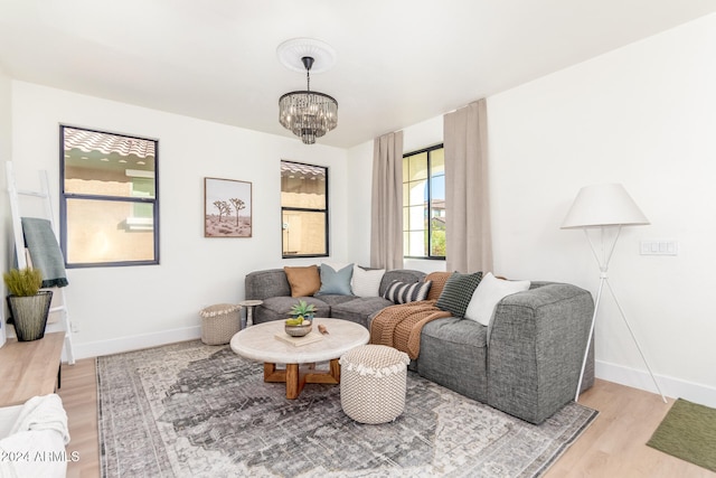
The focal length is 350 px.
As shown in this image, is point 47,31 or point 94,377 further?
point 94,377

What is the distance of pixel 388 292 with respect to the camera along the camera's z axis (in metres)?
3.89

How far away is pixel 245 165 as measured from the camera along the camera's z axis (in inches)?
177

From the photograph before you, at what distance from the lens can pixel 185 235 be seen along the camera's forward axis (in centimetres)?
403

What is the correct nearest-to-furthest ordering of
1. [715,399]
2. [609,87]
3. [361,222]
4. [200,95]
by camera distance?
[715,399] < [609,87] < [200,95] < [361,222]

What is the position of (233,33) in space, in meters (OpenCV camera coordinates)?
(-0.86, -1.42, 2.42)

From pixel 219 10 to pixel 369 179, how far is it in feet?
10.3

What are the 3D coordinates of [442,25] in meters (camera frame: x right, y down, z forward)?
(0.57, -1.44, 2.36)

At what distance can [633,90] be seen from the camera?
2646 mm

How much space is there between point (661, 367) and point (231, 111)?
4.50 m

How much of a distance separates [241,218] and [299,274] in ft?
3.35

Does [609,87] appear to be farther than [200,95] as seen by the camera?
No

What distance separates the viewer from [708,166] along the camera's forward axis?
7.68ft

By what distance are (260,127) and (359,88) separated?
1.65 metres

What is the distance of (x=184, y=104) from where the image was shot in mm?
3686

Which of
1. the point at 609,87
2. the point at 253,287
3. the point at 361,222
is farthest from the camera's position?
the point at 361,222

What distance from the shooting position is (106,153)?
12.0 ft

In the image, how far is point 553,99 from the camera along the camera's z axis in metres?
3.09

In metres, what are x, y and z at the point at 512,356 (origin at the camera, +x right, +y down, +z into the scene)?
(0.97, 0.74, 2.20)

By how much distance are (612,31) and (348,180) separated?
363 cm

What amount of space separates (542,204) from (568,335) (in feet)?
4.21

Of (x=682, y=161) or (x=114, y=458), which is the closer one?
(x=114, y=458)

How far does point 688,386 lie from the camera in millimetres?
2420
